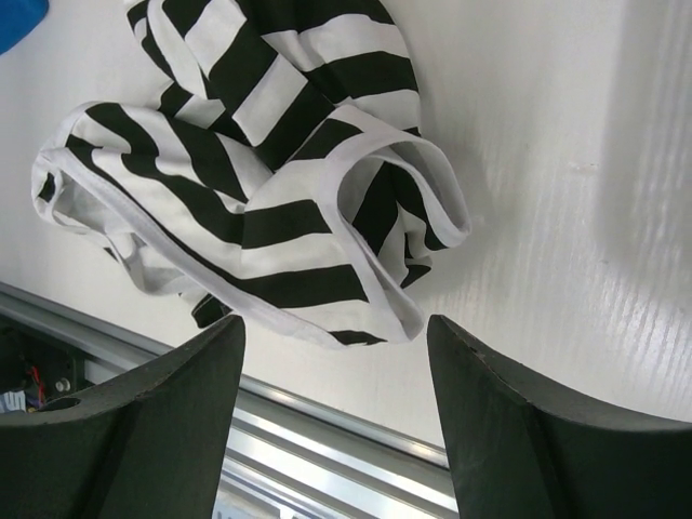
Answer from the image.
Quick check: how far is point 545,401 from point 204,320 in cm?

27.6

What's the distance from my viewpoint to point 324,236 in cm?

20.0

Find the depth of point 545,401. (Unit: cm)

7.6

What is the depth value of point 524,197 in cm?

21.6

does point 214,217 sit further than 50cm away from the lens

No.

